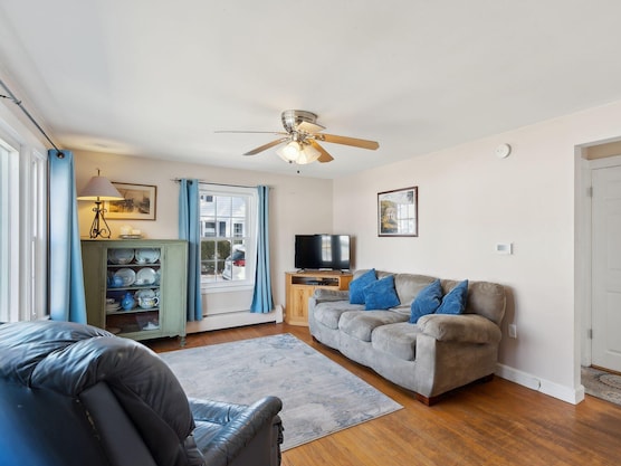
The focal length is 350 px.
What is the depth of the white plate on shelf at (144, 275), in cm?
421.9
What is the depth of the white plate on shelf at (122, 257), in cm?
405.1
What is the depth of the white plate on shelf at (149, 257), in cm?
420.7
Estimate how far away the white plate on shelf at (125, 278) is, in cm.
410.9
